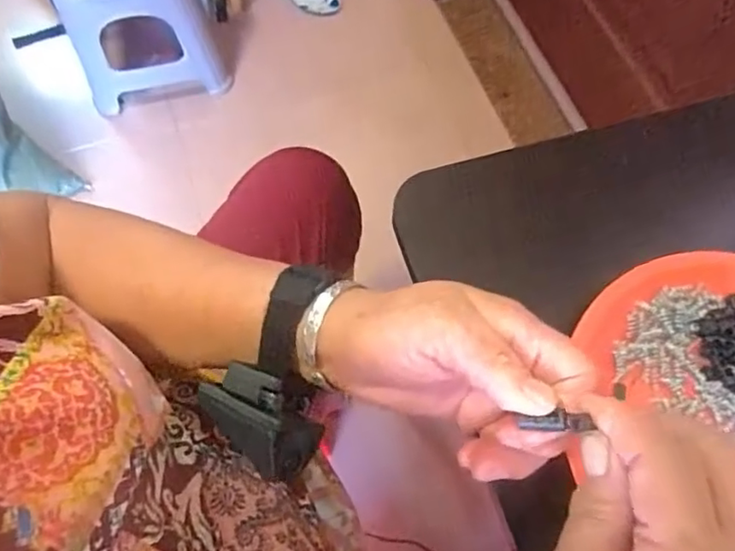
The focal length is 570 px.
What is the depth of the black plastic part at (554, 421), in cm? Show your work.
Opposite edges: (515, 419), (593, 420)
Actual size: about 3.1 cm
Size in pixels = sqrt((593 - 515)^2 + (420 - 419)^2) = 78 px
Distance = focal length * actual size / size in pixels = 570 * 3.1 / 78 = 22.7 cm
